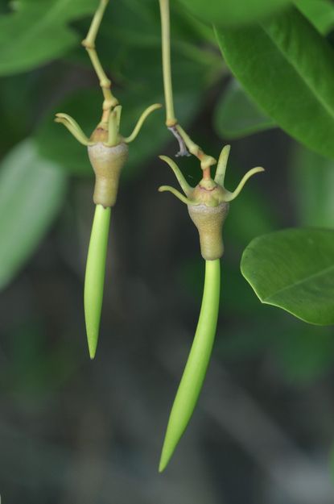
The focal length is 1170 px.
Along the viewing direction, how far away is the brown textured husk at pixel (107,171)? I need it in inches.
16
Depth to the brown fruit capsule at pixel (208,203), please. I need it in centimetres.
39
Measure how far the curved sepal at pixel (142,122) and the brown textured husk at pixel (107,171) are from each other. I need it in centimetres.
2
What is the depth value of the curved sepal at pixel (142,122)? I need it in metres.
0.40
